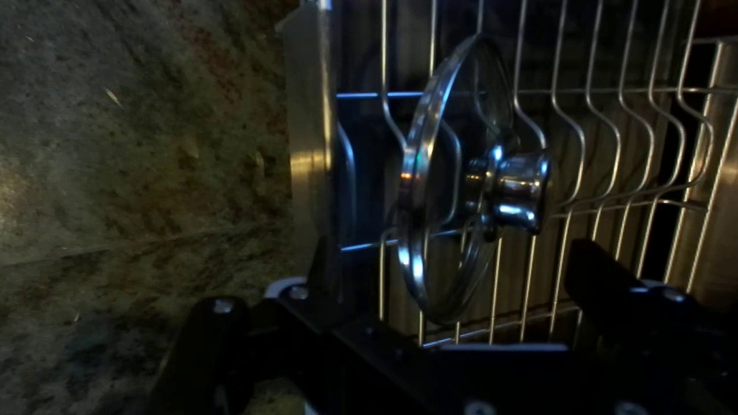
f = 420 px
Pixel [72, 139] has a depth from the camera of 231mm.
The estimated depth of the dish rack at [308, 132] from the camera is 177mm.
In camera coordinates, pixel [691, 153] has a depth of 332mm.
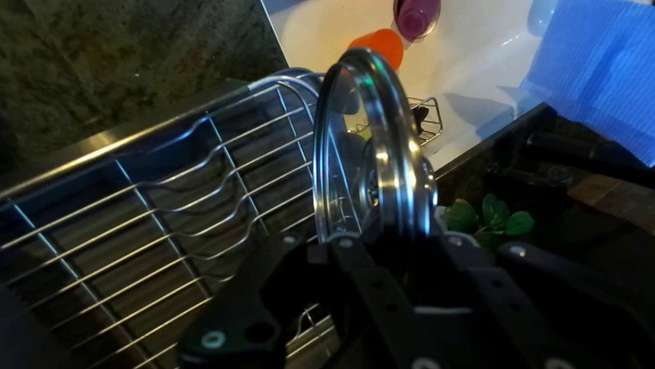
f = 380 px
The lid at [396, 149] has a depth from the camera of 140mm.
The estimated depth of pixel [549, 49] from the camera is 583mm.
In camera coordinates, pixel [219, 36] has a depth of 390mm.
